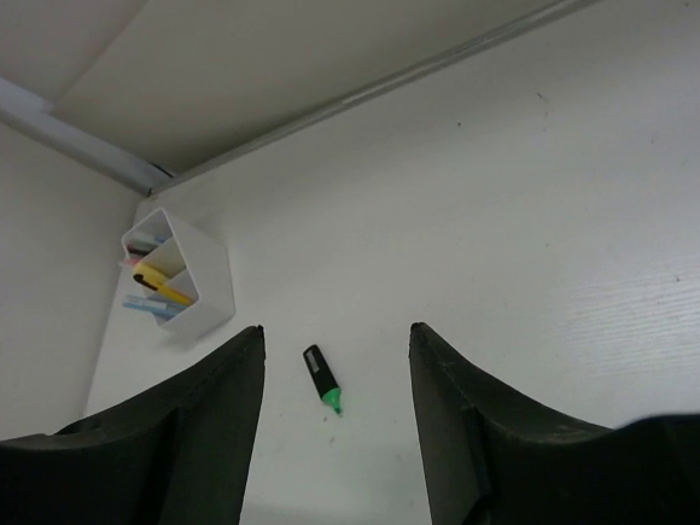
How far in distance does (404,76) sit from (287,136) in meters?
0.229

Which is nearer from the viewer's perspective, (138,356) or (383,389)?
(383,389)

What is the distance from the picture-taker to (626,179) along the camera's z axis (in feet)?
1.622

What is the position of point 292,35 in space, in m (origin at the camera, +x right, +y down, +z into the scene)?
(-0.084, -0.335, 0.709)

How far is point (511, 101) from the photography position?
614 millimetres

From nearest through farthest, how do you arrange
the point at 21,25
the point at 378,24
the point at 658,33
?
the point at 658,33 < the point at 378,24 < the point at 21,25

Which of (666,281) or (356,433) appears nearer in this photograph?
(666,281)

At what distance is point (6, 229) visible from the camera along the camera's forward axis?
821 mm

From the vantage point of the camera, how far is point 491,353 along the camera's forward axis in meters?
0.496

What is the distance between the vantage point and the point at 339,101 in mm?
810

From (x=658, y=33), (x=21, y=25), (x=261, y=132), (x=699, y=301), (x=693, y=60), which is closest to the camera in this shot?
(x=699, y=301)

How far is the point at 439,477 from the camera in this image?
0.096 metres

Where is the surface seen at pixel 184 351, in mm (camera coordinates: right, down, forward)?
(-265, 143, 759)

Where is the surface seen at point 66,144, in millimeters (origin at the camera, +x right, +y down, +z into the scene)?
(-558, -233, 942)

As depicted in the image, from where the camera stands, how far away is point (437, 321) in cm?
54.5

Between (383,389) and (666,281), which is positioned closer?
(666,281)

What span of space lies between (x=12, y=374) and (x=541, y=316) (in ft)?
2.675

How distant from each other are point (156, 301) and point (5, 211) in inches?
14.36

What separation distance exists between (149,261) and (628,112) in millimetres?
656

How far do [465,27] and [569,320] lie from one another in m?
0.448

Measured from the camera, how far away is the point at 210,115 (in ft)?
2.924

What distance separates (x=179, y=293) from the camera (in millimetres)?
710

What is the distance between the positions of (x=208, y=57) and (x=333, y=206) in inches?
12.60
